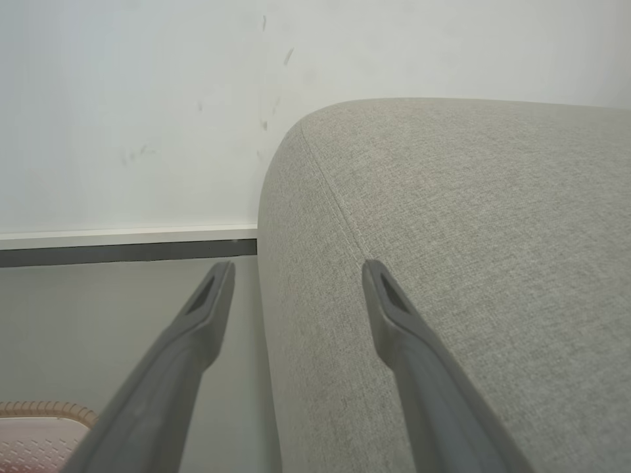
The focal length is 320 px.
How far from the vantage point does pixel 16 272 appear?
0.511 metres

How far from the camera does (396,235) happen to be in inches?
6.38

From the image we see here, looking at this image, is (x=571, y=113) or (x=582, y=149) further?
(x=571, y=113)

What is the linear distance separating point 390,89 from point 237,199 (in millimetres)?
287

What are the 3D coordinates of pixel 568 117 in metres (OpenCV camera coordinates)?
(0.223, -0.105, 0.286)

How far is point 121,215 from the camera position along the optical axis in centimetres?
51.2

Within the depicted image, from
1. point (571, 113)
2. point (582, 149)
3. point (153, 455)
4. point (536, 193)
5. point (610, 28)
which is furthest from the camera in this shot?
point (610, 28)

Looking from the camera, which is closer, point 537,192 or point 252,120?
point 537,192

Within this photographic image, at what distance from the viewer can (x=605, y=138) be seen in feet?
0.794

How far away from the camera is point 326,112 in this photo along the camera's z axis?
0.307 meters

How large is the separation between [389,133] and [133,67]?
35.1cm

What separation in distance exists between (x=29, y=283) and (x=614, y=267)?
699 mm

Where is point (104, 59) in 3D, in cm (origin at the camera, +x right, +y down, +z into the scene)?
(-25.7, -21.7, 39.2)

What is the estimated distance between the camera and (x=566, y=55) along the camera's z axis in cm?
49.4

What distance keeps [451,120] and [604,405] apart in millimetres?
219

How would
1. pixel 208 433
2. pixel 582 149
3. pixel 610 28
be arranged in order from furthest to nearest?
1. pixel 610 28
2. pixel 208 433
3. pixel 582 149

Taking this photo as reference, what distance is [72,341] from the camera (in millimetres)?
430

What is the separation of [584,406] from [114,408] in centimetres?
12.7

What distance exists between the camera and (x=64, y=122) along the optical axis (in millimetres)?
421

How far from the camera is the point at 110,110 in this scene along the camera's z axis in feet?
1.394

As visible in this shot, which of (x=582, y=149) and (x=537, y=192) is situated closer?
(x=537, y=192)

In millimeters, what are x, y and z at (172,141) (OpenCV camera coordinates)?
(-204, -136, 463)

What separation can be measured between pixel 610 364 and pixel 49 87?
57.0 cm
